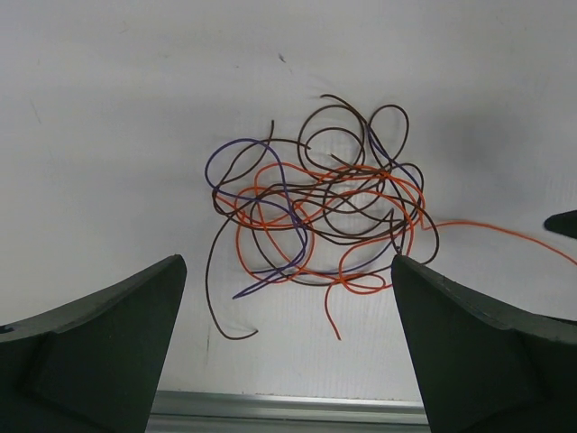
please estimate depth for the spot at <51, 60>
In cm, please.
Around 25.7 cm
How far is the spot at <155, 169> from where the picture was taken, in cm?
Around 27.0 cm
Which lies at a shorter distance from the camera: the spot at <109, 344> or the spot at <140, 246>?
The spot at <109, 344>
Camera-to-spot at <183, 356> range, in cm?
Around 29.6 cm
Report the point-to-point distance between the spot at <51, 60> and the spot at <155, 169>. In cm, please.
Around 10.6 cm
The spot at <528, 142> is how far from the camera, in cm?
Around 26.9 cm
